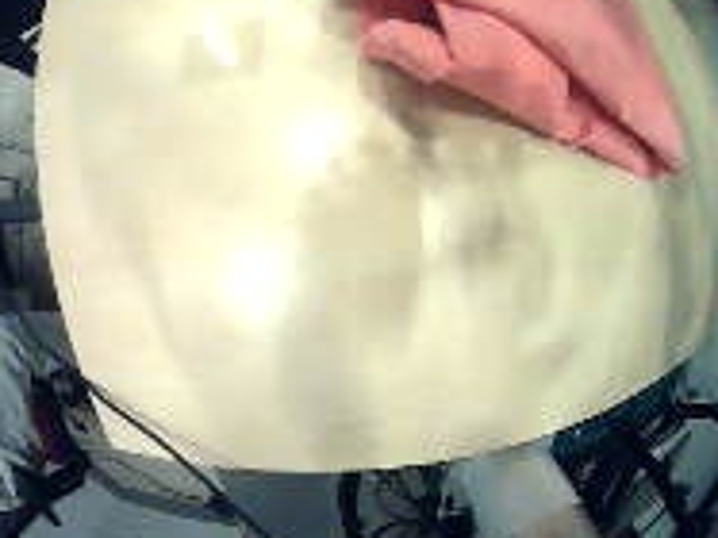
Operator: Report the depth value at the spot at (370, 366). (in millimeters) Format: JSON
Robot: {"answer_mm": 207}
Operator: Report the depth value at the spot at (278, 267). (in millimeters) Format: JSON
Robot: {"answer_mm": 189}
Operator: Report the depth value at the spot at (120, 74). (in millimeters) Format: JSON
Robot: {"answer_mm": 151}
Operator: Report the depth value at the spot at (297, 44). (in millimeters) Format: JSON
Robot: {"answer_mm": 163}
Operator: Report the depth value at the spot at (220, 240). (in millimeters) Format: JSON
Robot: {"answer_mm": 183}
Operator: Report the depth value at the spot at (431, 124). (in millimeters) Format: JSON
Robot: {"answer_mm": 180}
